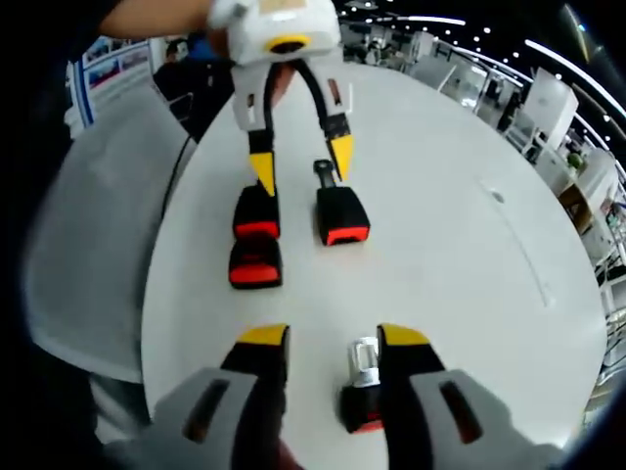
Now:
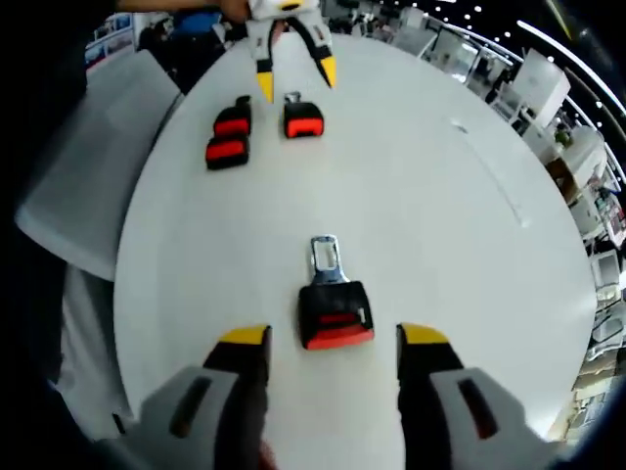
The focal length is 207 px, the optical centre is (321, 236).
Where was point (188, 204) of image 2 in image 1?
[215, 329]
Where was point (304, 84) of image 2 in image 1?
hidden
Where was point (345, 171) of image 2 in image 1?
[391, 293]
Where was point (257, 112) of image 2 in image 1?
[284, 191]
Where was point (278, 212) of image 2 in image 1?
[320, 354]
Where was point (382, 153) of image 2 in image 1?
[428, 257]
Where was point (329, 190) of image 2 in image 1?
[374, 322]
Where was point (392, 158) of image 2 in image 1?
[438, 263]
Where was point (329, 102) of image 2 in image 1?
[366, 176]
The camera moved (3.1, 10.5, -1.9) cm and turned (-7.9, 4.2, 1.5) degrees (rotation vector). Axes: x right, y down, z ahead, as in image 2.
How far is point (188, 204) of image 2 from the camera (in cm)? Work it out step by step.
Match in image 1: (215, 329)
Lens distortion: too large to triangulate
Estimated depth ~ 19.0 cm
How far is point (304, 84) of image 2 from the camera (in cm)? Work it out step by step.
Match in image 1: hidden, so can't triangulate
Estimated depth ~ 35.8 cm
